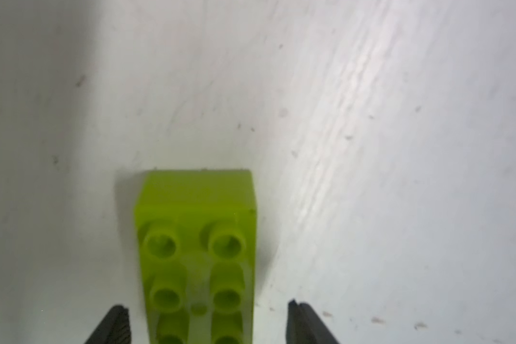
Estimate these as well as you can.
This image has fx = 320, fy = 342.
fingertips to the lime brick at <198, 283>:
1.5 centimeters.
